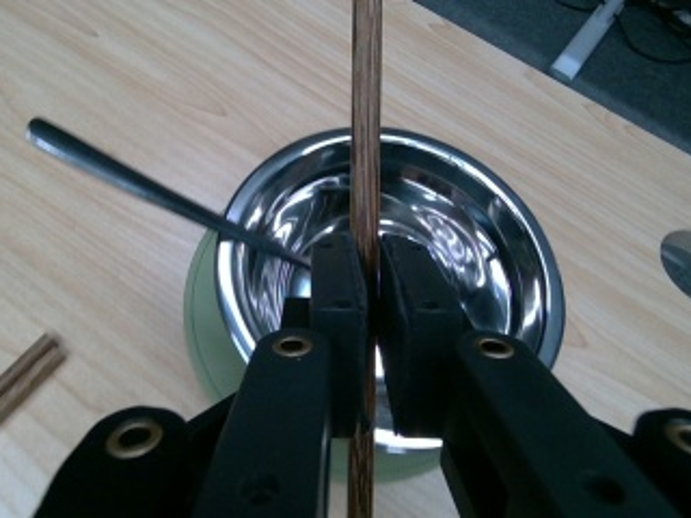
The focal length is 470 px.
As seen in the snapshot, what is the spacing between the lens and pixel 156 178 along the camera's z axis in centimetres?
24.2

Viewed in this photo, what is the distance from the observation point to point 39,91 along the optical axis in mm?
254

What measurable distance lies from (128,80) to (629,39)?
166.4cm

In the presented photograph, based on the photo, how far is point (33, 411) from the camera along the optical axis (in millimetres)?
183

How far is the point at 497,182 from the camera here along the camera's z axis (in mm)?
211

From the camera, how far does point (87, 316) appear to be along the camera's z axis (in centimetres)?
20.4

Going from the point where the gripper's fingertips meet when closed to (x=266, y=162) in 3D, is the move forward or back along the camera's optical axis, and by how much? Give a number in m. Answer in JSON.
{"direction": "forward", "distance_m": 0.082}

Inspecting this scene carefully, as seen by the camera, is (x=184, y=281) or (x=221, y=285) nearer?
(x=221, y=285)

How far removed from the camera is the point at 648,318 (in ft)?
0.837

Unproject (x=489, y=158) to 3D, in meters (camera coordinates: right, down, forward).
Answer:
(0.087, -0.061, 0.288)

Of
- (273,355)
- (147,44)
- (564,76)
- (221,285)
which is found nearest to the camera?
(273,355)

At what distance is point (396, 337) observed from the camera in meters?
0.084

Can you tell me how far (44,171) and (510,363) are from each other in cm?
24.8

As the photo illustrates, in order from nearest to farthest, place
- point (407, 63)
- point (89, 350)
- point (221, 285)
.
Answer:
point (221, 285)
point (89, 350)
point (407, 63)

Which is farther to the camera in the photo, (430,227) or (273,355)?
(430,227)

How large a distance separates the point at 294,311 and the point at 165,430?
0.036 metres

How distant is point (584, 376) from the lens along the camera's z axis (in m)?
0.233

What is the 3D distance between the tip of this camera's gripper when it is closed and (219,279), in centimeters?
7.5

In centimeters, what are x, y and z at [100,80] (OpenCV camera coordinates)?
(-14.2, -10.3, 26.4)

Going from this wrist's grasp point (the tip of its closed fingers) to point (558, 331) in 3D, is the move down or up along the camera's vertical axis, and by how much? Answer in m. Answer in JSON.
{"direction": "down", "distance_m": 0.021}

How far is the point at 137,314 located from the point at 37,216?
7.2 cm

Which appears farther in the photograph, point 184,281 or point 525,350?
point 184,281

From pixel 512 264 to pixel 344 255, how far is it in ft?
0.423

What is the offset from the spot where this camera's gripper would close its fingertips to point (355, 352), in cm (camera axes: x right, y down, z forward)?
(-0.3, 0.9, -3.4)

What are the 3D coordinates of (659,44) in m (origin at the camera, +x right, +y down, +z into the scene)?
(0.974, -0.667, 1.483)

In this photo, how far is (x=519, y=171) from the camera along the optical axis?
0.288 metres

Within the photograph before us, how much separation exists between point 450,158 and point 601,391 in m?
0.135
